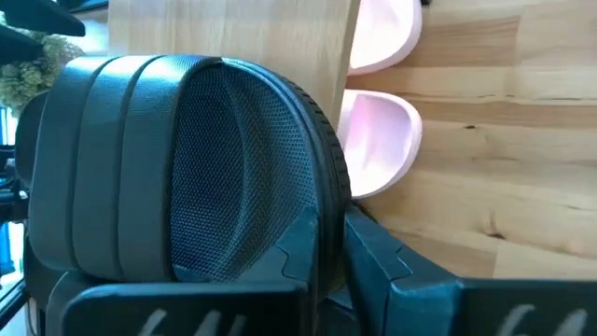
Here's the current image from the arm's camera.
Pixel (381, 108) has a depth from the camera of 258 millimetres.
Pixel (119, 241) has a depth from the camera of 114 millimetres.
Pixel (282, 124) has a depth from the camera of 115 millimetres.
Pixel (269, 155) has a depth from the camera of 120 millimetres.
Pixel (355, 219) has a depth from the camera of 94 millimetres.
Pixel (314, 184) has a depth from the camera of 102 millimetres.
